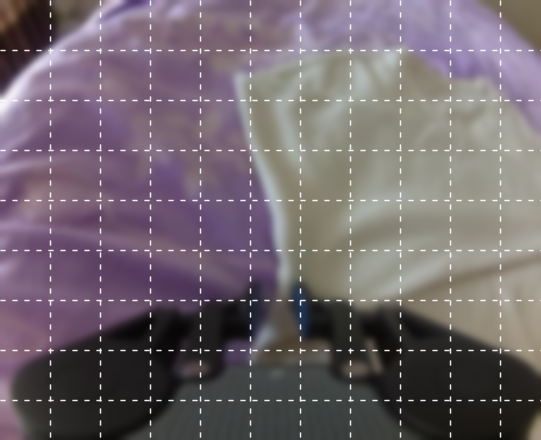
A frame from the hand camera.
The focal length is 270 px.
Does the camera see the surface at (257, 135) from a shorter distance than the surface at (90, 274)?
nope
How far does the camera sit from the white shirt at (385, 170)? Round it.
20cm
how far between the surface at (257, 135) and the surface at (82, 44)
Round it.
24cm
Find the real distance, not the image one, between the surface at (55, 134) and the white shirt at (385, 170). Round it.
26cm
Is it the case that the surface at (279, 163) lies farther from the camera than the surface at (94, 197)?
yep
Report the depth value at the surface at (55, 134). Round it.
15cm
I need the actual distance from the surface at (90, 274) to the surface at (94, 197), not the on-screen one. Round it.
5cm
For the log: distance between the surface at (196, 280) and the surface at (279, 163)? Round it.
10cm
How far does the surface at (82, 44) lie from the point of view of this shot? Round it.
20cm
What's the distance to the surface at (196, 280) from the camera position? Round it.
14cm
